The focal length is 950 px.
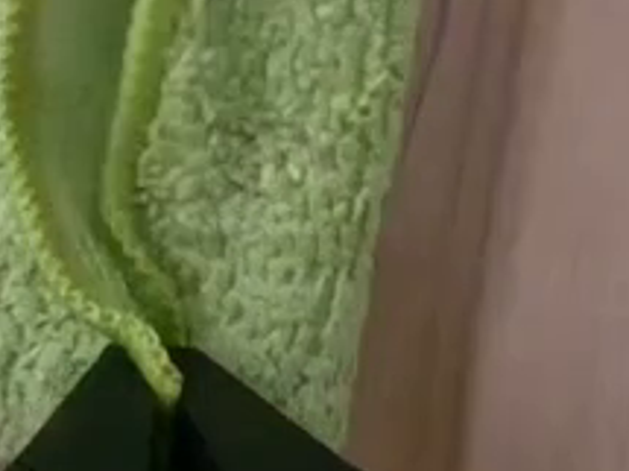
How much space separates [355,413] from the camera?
123mm

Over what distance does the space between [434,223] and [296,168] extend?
0.02 meters

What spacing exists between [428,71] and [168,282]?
0.142 feet

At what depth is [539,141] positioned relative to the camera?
0.13 metres

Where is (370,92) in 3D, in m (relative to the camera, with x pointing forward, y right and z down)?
(0.121, 0.006, -0.018)

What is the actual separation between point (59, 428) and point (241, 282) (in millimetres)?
40

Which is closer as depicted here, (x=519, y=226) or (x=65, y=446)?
(x=65, y=446)

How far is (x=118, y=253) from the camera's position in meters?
0.11

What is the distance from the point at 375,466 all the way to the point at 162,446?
4.4cm

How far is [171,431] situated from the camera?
0.287ft

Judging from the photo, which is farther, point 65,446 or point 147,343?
point 147,343

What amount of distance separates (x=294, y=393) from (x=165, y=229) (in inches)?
0.98

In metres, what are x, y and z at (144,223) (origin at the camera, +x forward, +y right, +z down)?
(0.115, -0.021, -0.001)

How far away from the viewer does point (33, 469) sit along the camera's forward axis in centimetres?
7.0

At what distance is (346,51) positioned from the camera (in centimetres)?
12.1

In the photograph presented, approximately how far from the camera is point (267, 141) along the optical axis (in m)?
0.12

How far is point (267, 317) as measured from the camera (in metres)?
0.12

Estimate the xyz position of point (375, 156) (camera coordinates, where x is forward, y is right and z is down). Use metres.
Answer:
(0.120, 0.007, -0.010)

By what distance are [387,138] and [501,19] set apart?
0.02m

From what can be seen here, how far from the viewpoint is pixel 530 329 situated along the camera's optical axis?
0.418 ft
